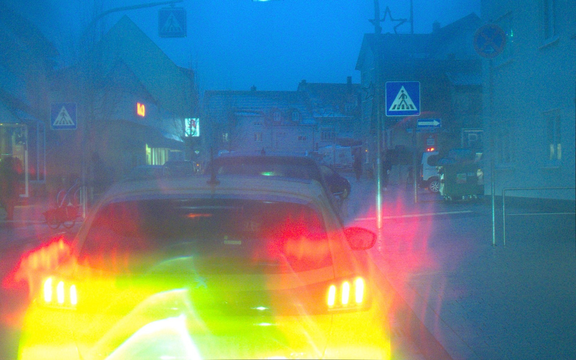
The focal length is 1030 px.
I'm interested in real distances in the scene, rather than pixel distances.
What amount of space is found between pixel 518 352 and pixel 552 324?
1.30 m

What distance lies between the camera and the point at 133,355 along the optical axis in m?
4.26

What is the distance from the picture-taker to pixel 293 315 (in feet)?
14.1

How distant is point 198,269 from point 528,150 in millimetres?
22228

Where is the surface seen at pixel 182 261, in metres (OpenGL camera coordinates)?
(-0.44, -0.36, -4.41)

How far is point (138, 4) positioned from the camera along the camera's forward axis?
28615 millimetres

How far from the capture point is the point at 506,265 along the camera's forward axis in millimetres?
13927

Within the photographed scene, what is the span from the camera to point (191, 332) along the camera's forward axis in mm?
4210

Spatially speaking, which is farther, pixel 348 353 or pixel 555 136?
pixel 555 136

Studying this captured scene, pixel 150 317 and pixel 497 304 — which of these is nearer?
pixel 150 317

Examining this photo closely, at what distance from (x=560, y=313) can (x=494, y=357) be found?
2.04 meters

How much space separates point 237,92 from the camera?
72185mm

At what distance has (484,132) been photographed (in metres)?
34.5

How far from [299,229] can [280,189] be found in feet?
1.89

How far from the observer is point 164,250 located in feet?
14.7

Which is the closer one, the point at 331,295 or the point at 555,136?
the point at 331,295

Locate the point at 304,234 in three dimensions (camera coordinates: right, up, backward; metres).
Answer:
(0.08, -0.26, -4.69)

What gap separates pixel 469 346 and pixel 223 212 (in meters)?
4.20

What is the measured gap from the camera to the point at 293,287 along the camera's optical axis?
434 centimetres

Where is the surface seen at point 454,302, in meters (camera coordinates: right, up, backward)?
(1.76, -1.32, -10.77)

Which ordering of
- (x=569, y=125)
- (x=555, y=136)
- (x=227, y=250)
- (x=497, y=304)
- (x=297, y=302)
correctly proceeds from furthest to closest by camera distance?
(x=555, y=136), (x=569, y=125), (x=497, y=304), (x=227, y=250), (x=297, y=302)

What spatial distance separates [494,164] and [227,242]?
25.1 meters

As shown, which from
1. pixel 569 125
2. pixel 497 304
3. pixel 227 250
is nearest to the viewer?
pixel 227 250
